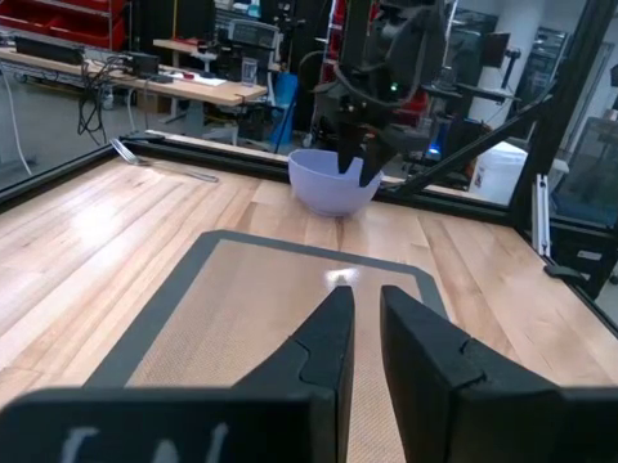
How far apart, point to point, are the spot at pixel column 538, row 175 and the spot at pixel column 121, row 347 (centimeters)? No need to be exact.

Around 70 cm, point to point.

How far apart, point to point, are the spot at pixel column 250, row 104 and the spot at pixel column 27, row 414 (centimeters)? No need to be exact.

Around 243 cm, point to point.

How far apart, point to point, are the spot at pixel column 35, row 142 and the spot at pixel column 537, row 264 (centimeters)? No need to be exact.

Around 331 cm, point to point.

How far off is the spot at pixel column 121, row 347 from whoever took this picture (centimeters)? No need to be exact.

About 33 cm from the camera.

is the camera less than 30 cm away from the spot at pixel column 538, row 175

No

